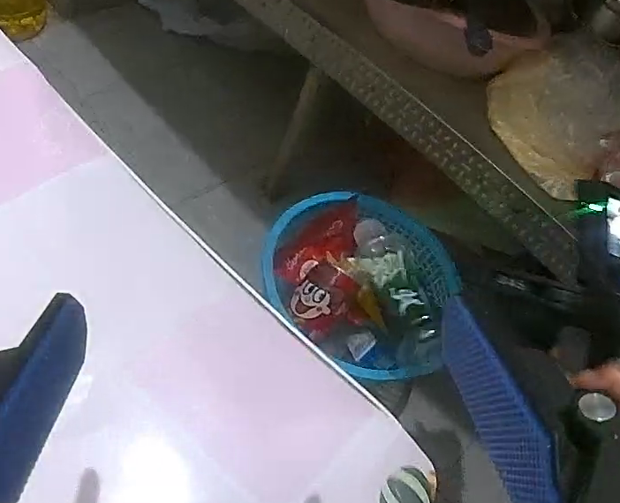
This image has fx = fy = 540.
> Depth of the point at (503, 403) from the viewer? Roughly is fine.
I'd estimate 9 centimeters.
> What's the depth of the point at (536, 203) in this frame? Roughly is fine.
About 57 centimeters from the camera.
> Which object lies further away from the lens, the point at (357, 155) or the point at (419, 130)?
The point at (357, 155) is further away.
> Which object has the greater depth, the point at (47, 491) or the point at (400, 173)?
The point at (400, 173) is more distant.
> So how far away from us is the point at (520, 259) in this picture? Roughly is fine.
Its depth is about 84 centimeters.
